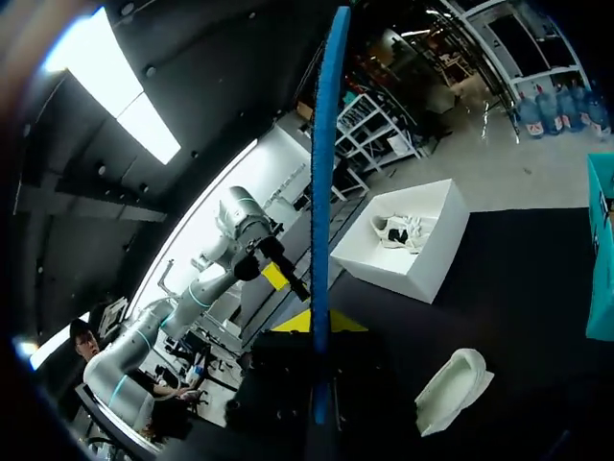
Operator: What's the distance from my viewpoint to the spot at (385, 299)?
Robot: Roughly 56.2 centimetres from the viewpoint.
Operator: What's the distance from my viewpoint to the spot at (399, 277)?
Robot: Roughly 41.2 centimetres from the viewpoint.
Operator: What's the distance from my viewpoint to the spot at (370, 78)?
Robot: Roughly 231.2 centimetres from the viewpoint.
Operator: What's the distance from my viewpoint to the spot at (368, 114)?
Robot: Roughly 287.9 centimetres from the viewpoint.
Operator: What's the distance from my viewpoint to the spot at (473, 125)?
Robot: Roughly 210.1 centimetres from the viewpoint.
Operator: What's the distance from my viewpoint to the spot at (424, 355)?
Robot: Roughly 33.7 centimetres from the viewpoint.
